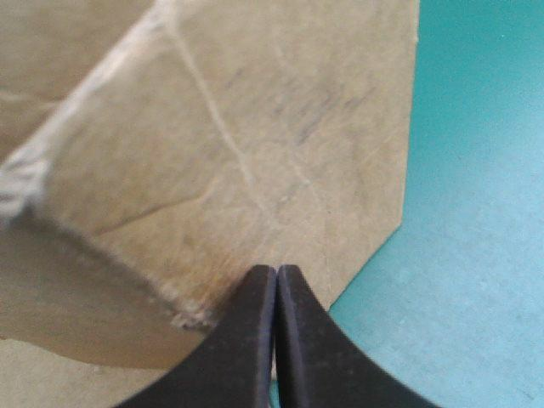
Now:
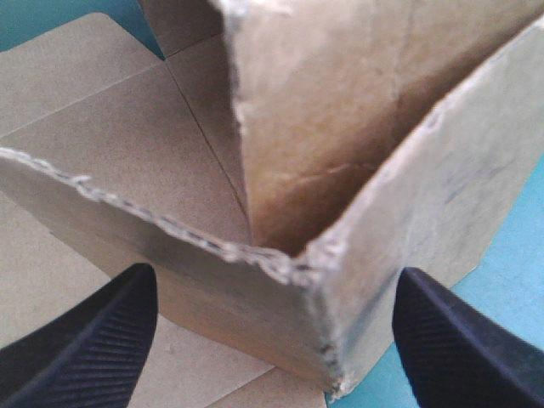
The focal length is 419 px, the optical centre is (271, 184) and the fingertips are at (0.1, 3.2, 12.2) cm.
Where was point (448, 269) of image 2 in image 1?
[360, 227]
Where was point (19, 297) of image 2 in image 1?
out of view
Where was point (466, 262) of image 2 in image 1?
[382, 218]
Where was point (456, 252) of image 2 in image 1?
[359, 205]
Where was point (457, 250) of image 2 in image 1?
[360, 203]
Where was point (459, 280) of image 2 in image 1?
[384, 241]
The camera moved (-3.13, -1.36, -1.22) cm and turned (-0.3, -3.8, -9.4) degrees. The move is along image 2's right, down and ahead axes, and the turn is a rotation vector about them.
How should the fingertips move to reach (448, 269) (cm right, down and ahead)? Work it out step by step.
In image 1: (360, 227)
Lens distortion: small
Without the rotation = (360, 227) rotated by (0.3, 3.8, 9.4) degrees = (381, 242)
Parallax in x = 381 − 448 = -67 px
Pixels from centre = 381 − 271 = 110 px
Depth = (focal length × move right − pixels from centre × move ahead) ÷ parallax = (419 × (-3.13) − 110 × (-1.22)) ÷ (-67) = (-1311.47 − (-134.2)) ÷ (-67) = -1177.27 ÷ (-67) = 17.6 cm
Right of the camera = (x − centre x) × depth ÷ focal length = (448 − 271) × 17.6 ÷ 419 = 7.4 cm
Down from the camera = (y − centre y) × depth ÷ focal length = (269 − 184) × 17.6 ÷ 419 = 3.6 cm
Offset = (right, down, depth) − fingertips = (7.4, 3.6, 17.6) − (0.1, 3.2, 12.2) = (7.3, 0.4, 5.4) cm
Is that point where the fingertips would close? no
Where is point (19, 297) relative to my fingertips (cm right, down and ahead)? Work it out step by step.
In image 1: out of view, so can't triangulate
Depth by eye ≈ 27.0 cm
Right of the camera ≈ -16.0 cm
Down from the camera ≈ 7.2 cm
Offset = (right, down, depth) − fingertips = (-16.0, 7.2, 27.0) − (0.1, 3.2, 12.2) = (-16.1, 4.0, 14.8) cm
Is that point where the fingertips would close? no
